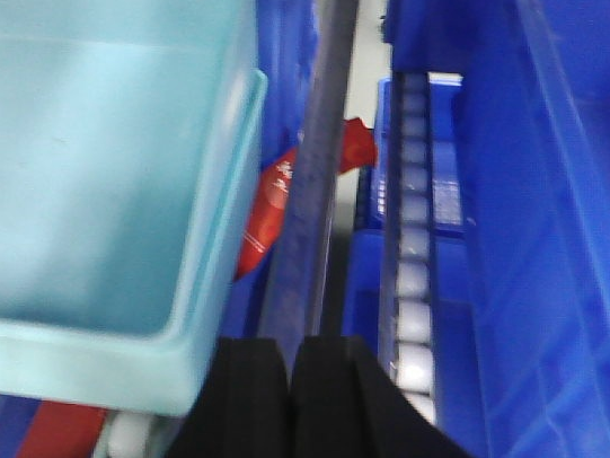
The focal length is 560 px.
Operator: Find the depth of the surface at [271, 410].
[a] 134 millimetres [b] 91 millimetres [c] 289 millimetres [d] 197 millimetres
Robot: [b] 91 millimetres
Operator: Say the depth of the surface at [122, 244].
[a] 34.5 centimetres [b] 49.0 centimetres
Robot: [a] 34.5 centimetres
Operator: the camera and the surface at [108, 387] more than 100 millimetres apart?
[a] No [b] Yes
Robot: [b] Yes
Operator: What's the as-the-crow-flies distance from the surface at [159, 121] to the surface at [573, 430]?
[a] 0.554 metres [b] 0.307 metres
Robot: [b] 0.307 metres
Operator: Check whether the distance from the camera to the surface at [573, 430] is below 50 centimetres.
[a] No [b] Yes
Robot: [b] Yes
